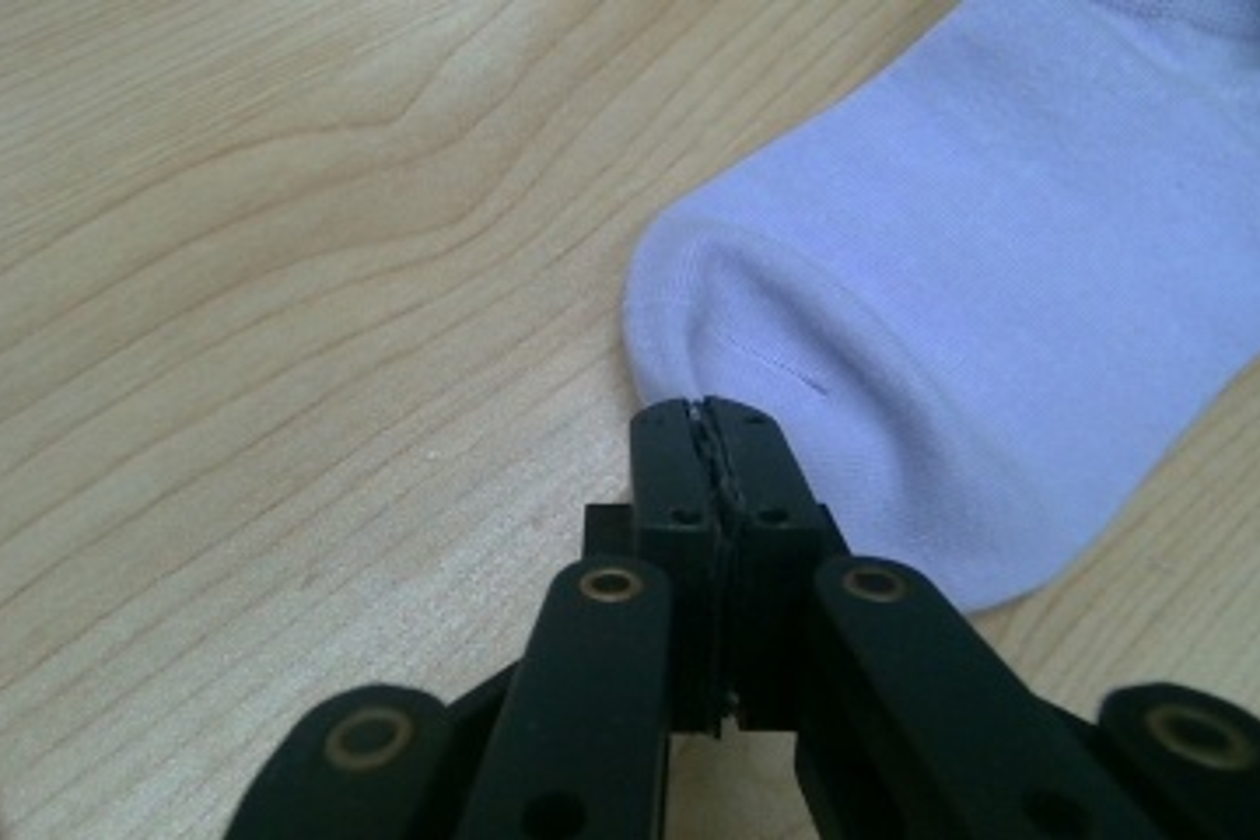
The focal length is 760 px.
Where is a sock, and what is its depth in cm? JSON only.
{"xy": [978, 281], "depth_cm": 11.5}
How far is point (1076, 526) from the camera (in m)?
0.107
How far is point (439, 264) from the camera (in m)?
0.126
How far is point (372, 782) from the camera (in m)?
0.052
